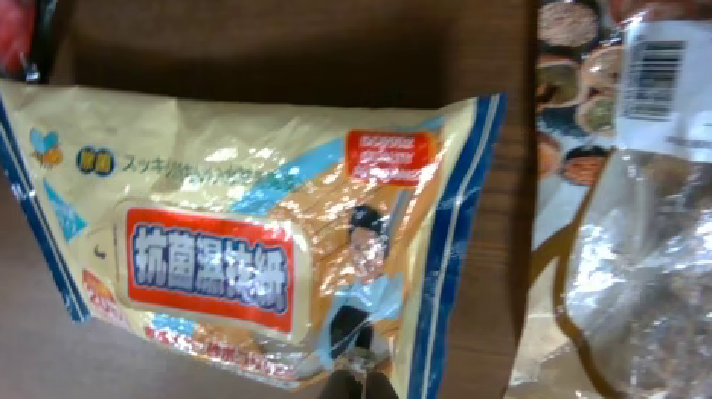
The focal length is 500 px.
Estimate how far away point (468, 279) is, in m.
0.215
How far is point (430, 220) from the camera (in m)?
0.170
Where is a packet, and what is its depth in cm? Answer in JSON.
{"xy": [250, 226], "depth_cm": 19.1}
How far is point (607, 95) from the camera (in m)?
0.163
